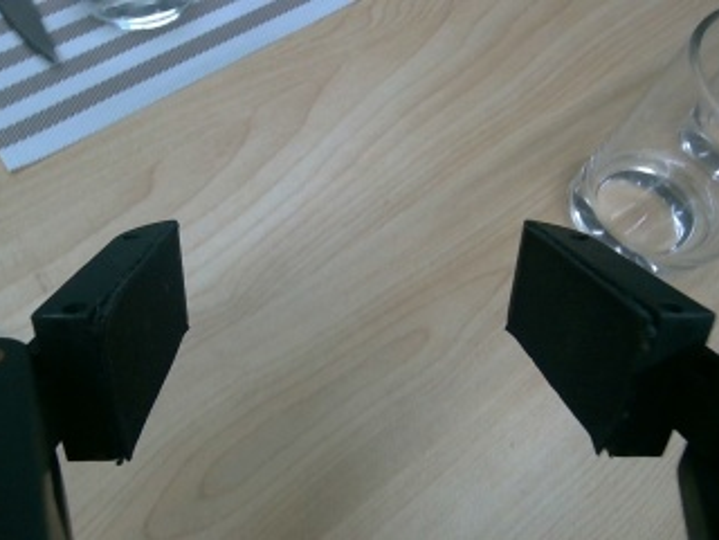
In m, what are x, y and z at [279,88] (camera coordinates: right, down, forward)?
(-0.041, -0.092, 0.244)

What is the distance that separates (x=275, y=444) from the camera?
7.05 inches

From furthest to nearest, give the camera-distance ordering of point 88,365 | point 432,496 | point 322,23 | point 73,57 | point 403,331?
point 322,23 > point 73,57 > point 403,331 > point 432,496 > point 88,365

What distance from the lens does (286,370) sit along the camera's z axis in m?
0.190

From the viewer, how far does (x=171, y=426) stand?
17.6cm

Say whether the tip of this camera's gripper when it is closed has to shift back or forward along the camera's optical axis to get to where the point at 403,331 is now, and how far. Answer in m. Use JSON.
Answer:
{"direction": "forward", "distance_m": 0.095}

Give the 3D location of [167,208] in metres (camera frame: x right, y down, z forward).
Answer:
(-0.085, -0.027, 0.210)

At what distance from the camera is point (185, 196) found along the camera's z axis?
0.213 metres

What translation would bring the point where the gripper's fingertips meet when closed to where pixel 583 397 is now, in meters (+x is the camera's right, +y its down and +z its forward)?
(0.043, 0.027, -0.018)

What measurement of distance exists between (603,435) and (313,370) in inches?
4.84

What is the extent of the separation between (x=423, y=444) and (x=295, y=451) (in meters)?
0.048

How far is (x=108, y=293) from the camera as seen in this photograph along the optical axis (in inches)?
2.90

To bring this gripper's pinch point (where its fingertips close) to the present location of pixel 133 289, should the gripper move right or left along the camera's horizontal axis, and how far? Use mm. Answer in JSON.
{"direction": "left", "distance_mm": 34}

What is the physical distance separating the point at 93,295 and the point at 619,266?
8.9 cm

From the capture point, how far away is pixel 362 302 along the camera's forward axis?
0.675 ft

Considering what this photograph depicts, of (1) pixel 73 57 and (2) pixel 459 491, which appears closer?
(2) pixel 459 491

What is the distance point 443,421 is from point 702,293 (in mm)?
136

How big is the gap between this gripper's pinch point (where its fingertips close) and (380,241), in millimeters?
111

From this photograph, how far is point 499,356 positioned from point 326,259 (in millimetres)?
82

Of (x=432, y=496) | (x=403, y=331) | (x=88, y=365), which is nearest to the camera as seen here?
(x=88, y=365)

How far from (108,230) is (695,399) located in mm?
205

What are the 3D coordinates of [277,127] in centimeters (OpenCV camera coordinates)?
(-4.0, -6.9, 23.4)

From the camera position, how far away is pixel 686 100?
170mm

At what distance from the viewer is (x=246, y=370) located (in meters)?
0.188

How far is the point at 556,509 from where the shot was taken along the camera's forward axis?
185 mm

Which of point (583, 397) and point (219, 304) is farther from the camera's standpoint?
point (219, 304)

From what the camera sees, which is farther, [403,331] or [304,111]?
[304,111]
